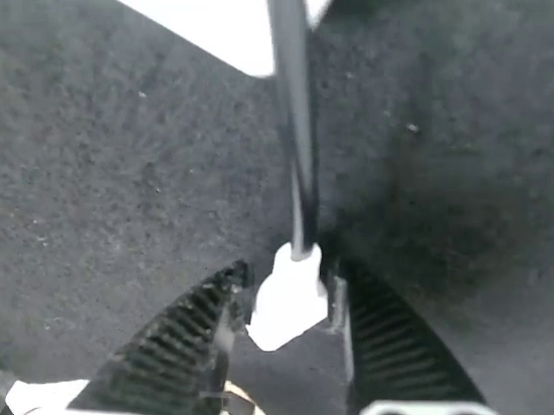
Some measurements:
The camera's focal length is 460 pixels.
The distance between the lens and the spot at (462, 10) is 0.081 m.
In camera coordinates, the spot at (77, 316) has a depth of 0.166 m.
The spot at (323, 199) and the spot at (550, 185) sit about 0.050 m from each other.
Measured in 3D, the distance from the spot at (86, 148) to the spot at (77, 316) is 0.077 m.
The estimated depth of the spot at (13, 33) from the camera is 0.101 m.
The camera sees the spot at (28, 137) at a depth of 0.118 m.
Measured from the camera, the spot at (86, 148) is 0.116 m away.
